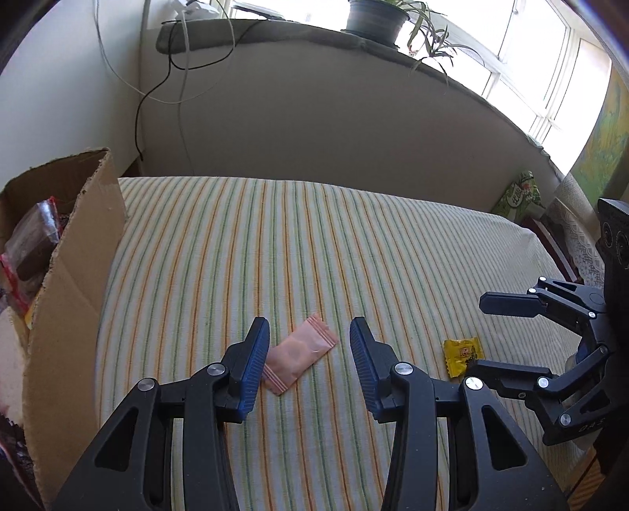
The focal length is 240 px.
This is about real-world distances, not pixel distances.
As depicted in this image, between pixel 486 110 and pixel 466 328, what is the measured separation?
0.663 m

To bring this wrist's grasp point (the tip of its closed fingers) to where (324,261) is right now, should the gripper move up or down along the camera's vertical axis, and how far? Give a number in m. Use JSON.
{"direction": "up", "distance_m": 0.034}

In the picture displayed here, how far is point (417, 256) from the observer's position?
0.656 ft

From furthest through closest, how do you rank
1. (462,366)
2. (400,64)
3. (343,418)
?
(400,64), (462,366), (343,418)

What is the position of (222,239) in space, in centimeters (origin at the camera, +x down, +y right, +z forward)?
(-1.6, -6.3, 16.5)

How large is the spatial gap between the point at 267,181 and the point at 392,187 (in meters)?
0.496

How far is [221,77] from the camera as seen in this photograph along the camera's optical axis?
35.4 cm

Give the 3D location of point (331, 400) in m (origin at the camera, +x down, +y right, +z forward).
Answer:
(0.074, 0.012, 0.113)

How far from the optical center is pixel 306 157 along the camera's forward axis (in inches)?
20.64

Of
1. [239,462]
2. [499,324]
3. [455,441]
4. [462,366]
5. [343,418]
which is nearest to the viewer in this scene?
[455,441]

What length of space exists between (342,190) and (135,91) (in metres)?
0.517

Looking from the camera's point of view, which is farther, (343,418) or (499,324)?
(499,324)

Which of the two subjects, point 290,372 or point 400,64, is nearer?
point 290,372

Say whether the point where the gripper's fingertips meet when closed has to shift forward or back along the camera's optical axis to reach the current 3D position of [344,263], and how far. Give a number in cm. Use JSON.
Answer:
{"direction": "forward", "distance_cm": 4.6}

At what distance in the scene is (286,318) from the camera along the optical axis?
0.457 feet

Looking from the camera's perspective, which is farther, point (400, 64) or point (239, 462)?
point (400, 64)

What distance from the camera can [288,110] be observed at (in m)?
0.434

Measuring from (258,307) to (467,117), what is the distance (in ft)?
2.291

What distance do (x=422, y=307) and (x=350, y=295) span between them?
59mm

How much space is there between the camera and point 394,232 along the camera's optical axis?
214mm

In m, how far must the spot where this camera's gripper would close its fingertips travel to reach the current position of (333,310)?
0.025

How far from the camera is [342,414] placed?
109 mm

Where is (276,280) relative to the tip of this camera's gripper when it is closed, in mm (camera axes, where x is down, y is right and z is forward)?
(-23, -21, 24)

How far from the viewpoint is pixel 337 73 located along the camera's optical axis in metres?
0.387

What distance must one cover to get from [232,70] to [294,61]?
0.403ft

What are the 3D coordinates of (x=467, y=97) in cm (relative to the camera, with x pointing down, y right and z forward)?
(-42.7, 40.8, 41.9)

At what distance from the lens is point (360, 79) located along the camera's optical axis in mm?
399
